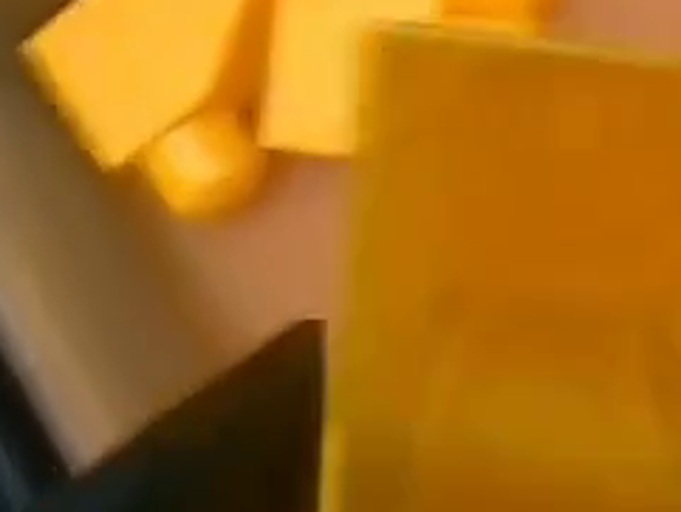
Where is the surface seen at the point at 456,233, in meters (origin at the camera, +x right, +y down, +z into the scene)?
(0.010, -0.002, 0.080)

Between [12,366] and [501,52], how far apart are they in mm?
206

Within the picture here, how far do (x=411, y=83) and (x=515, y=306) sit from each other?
0.071ft

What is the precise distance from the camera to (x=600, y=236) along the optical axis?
78 mm

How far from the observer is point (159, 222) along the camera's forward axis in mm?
236

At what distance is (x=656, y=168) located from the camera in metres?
0.07

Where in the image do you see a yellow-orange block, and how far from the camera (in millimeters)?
(558,236), 78 millimeters

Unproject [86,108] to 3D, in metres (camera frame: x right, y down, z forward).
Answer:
(-0.057, -0.033, 0.211)

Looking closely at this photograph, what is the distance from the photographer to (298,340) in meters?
0.10

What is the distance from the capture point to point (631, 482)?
8.1 centimetres

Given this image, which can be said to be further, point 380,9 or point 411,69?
point 380,9

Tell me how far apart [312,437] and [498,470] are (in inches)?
0.78

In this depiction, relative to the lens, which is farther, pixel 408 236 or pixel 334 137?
pixel 334 137

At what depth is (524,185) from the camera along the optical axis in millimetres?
78

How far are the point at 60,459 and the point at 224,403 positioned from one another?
18.5 centimetres

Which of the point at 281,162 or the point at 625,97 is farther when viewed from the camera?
the point at 281,162

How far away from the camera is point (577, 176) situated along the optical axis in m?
0.08

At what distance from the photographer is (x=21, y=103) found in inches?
8.42
